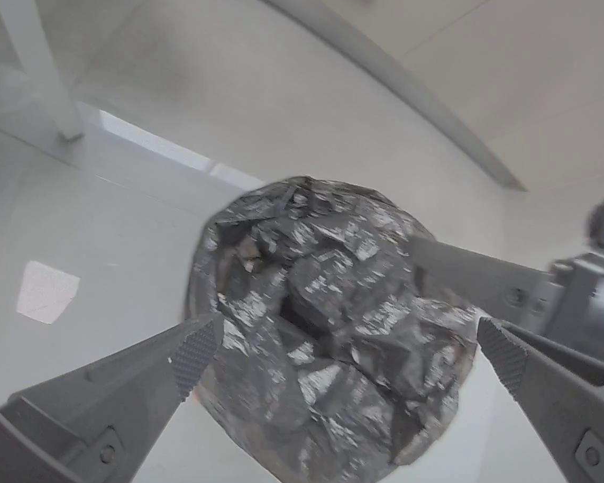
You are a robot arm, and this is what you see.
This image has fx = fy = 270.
[request] Now determine: the point at (495, 83) or the point at (528, 313), which is farther from the camera?
[reply] The point at (495, 83)
[request] Taking depth into account, what's the distance between the point at (528, 313) and the point at (321, 166) in inches? A rough figure will do. Don't use digits.
[reply] Eighteen inches
[request] the point at (135, 130) or the point at (510, 378) nearer to camera
[reply] The point at (510, 378)
[request] Estimate the true distance between the point at (510, 378) and the point at (531, 102). (in inches) A rough figure will do. Don't use digits.
[reply] Twenty-eight inches
[request] The point at (321, 166) is how far from the camera in inches? A rough figure will do. Don't use digits.
[reply] Twenty inches
[request] How much distance separates the camera from the point at (531, 102) in inches? A rough figure will do. Don't use digits.
[reply] Eighteen inches
[request] If I'm looking through this camera, how far away is the point at (222, 6) in inches? A rough figure will do. Don't use digits.
[reply] Sixteen inches
